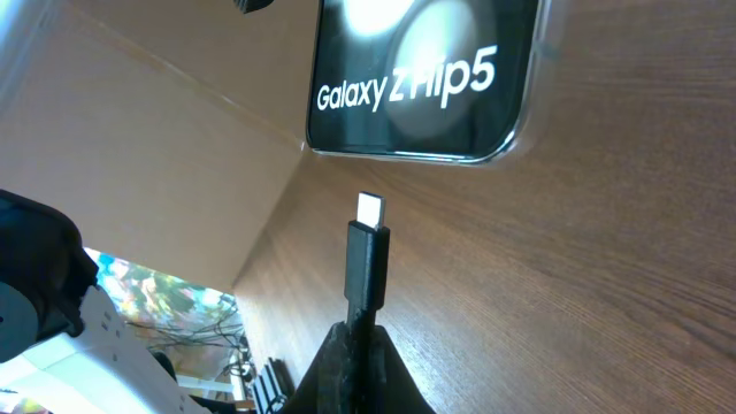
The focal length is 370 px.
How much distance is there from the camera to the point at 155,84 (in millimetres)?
713

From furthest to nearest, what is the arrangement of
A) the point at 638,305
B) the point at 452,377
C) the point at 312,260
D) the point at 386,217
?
the point at 312,260 > the point at 386,217 > the point at 452,377 > the point at 638,305

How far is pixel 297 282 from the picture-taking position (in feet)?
2.15

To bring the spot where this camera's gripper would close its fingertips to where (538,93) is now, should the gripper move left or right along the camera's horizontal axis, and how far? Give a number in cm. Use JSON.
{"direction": "right", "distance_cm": 2.6}

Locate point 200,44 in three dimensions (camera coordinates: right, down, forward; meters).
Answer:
(-0.319, -0.314, 0.721)

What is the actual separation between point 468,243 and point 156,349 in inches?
92.95

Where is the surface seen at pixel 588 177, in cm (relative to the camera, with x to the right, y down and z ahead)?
(19.9, -2.5, 33.0)

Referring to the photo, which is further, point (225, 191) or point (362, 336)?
point (225, 191)

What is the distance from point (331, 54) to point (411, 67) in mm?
32

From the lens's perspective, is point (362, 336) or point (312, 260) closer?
point (362, 336)

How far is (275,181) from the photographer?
2.843 feet

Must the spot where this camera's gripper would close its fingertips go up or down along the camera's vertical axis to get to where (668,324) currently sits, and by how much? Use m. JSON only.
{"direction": "down", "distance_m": 0.044}

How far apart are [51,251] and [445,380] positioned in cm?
33.2

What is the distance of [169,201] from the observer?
0.79 m

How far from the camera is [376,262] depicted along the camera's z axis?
0.284ft

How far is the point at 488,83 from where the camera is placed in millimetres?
58

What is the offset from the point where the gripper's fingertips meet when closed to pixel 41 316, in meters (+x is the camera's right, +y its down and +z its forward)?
(-0.187, 0.030, 0.120)

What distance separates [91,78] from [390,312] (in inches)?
26.65

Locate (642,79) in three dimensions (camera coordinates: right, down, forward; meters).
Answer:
(0.248, -0.112, 0.330)

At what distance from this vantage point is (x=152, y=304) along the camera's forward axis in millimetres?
2232

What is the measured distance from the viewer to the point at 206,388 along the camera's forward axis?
2.23m

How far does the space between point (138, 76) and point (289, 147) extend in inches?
12.57

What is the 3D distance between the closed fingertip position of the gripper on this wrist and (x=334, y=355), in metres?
0.02

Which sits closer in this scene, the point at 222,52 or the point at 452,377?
the point at 452,377

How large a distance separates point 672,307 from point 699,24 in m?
0.24

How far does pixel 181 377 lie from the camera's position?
2279 mm

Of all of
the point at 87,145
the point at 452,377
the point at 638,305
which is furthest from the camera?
the point at 87,145
